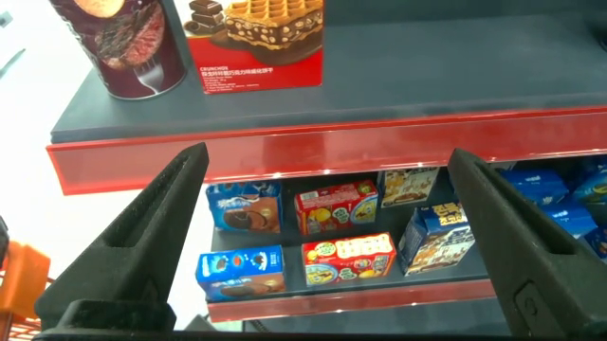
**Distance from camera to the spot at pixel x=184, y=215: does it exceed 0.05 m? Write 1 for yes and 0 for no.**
1

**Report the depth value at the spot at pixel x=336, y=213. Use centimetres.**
About 47.4 cm from the camera.

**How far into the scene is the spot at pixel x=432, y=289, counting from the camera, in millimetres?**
Roughly 447 mm from the viewpoint.

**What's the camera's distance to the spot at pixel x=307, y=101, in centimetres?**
Its depth is about 21.1 cm.

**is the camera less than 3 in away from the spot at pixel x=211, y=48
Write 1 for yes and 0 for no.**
0

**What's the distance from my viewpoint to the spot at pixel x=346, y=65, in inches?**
That's 9.3 in.

